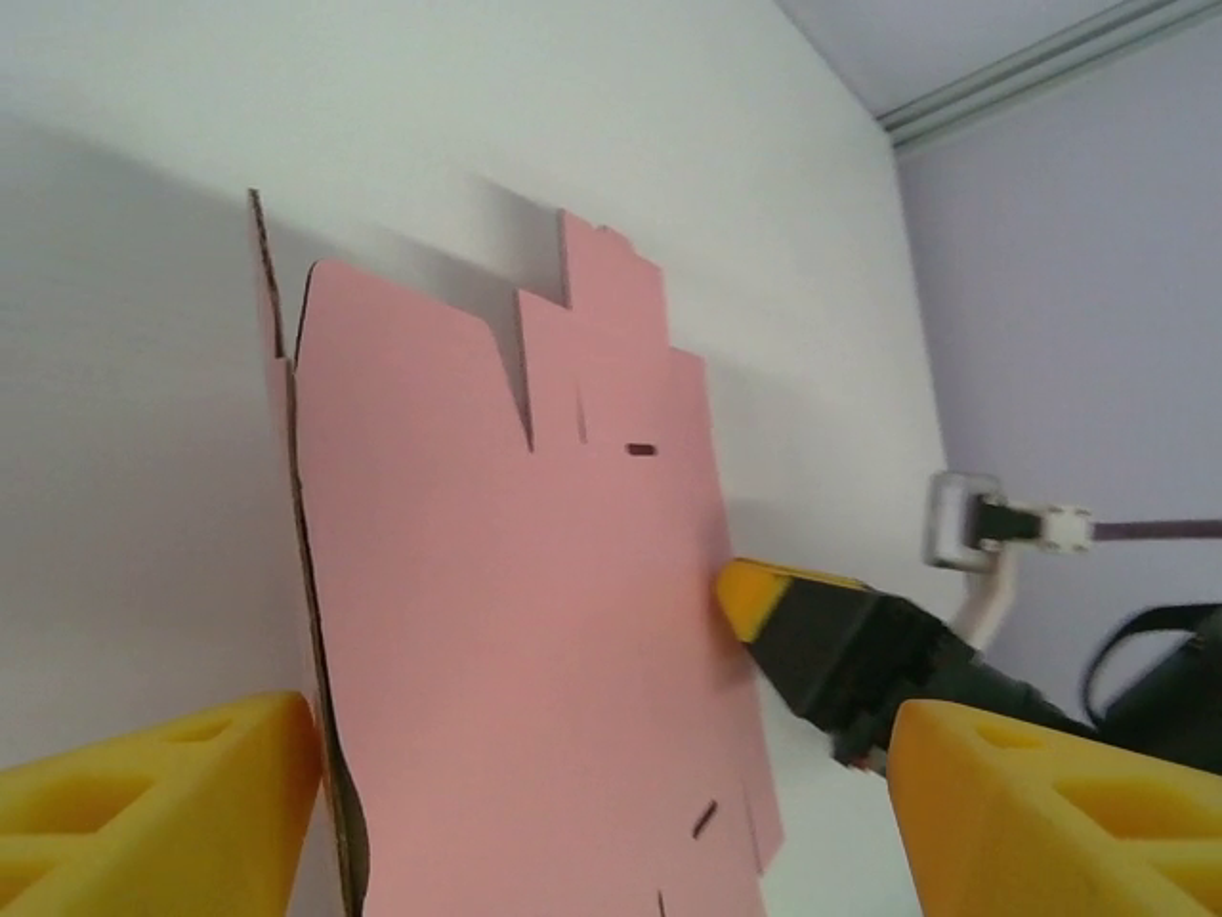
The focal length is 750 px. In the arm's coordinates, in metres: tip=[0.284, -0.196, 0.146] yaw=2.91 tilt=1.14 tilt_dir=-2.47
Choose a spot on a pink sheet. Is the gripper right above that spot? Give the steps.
Pink sheet: pixel (545, 686)
Spot straight below the gripper: (158, 724)
Error right in the image ≈ 0.099 m
Error up in the image ≈ 0.011 m
Image right, in the arm's axes = (cos(yaw), sin(yaw)) = (cos(2.91), sin(2.91)) = (-0.973, 0.230)
Image up, in the arm's axes = (-sin(yaw), cos(yaw)) = (-0.230, -0.973)
Move = error right × image right + error up × image up = 0.099 × (-0.973, 0.230) + 0.011 × (-0.230, -0.973) = (-0.099, 0.012) m
New position = tip + move = (0.284, -0.196) + (-0.099, 0.012) = (0.185, -0.184) m
Distance to move = √((-0.099)² + 0.012²) = 0.100 m
Lined up (within 0.02 m)? 0.100 ≥ 0.02, so no
